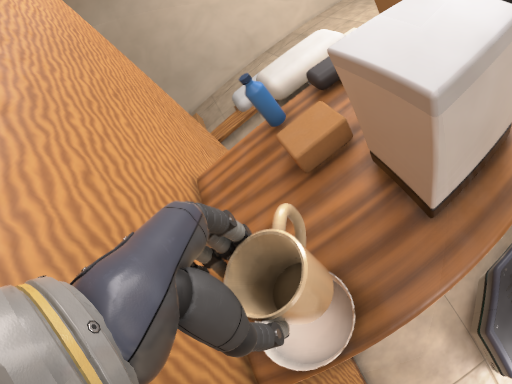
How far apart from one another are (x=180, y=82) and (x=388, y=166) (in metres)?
2.921

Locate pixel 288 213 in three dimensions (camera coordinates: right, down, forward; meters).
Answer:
(0.028, 0.018, 0.206)

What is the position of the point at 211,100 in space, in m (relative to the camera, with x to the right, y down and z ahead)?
(-0.550, -1.131, 2.841)

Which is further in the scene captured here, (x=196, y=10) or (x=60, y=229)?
(x=196, y=10)

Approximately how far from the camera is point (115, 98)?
586mm

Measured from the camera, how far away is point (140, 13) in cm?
197.8

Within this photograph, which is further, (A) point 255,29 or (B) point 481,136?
(A) point 255,29

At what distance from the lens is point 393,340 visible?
2.434 ft

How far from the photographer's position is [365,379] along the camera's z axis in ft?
2.338

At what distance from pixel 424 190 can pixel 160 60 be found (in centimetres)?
297.7

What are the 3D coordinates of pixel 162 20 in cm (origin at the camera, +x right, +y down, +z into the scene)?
(-104.7, -192.1, 212.6)

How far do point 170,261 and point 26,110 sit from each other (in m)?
0.421

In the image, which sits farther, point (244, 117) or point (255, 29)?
point (255, 29)

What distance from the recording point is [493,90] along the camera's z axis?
0.160 m

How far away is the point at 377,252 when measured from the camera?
1.093 ft

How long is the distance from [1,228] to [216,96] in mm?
2933

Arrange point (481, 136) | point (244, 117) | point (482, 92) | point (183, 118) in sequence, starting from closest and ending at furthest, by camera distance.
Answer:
point (482, 92) < point (481, 136) < point (183, 118) < point (244, 117)

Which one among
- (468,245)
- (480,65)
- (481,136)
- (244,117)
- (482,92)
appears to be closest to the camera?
(480,65)

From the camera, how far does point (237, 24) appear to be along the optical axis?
7.985ft

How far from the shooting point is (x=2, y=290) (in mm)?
37

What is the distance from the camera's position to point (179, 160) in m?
0.717

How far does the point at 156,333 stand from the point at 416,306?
1.108 feet

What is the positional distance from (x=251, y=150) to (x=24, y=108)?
1.739 feet
